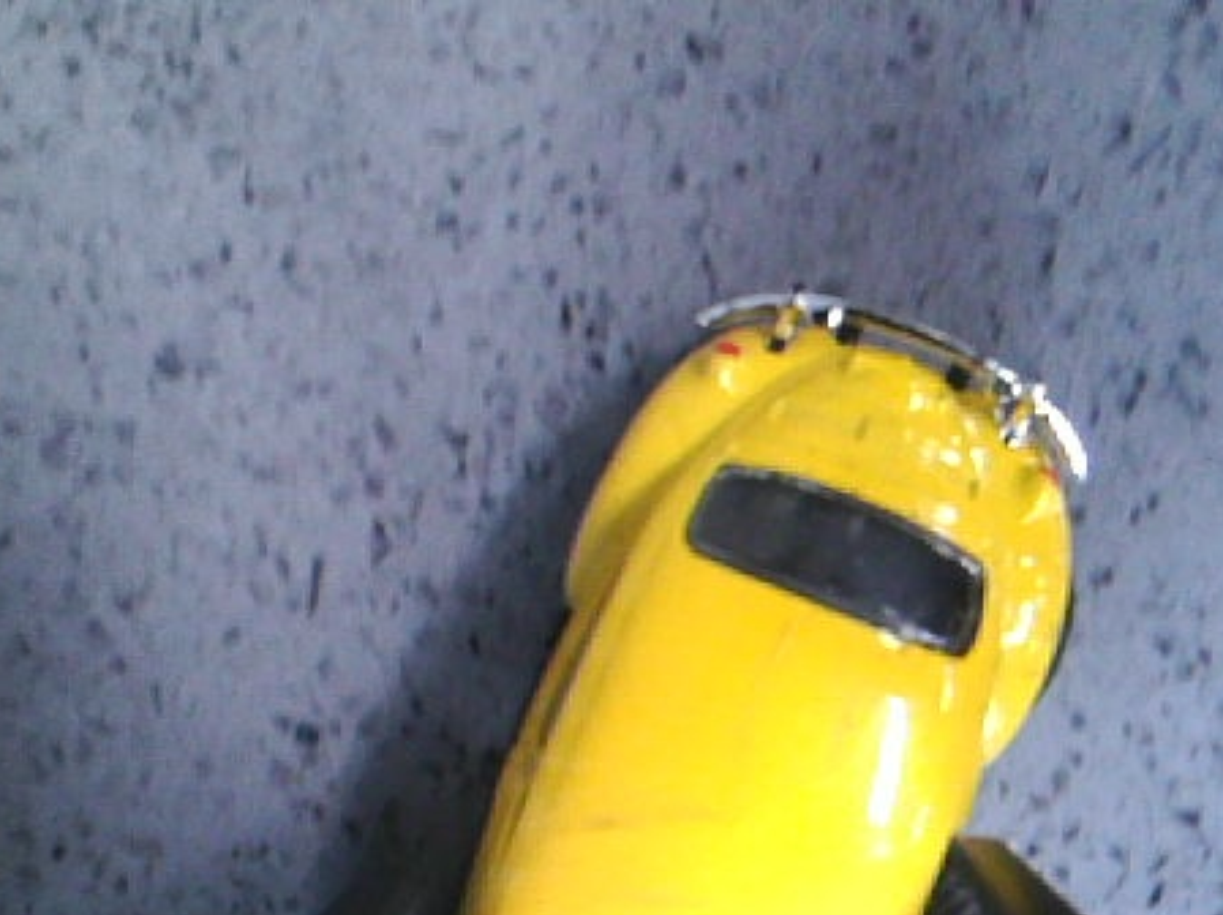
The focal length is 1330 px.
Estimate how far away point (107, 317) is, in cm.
14.2
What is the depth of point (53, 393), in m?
0.14
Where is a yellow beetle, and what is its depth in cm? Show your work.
Location: (815, 578)
Edge pixels: (509, 759), (925, 898)
Apparent size = √((925 − 509)² + (898 − 759)²) = 439 px
Real size ≈ 3.7 cm
Depth = focal length × real size ÷ apparent size = 1330 × 3.7 ÷ 439 = 11.2 cm
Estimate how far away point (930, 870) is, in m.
0.11
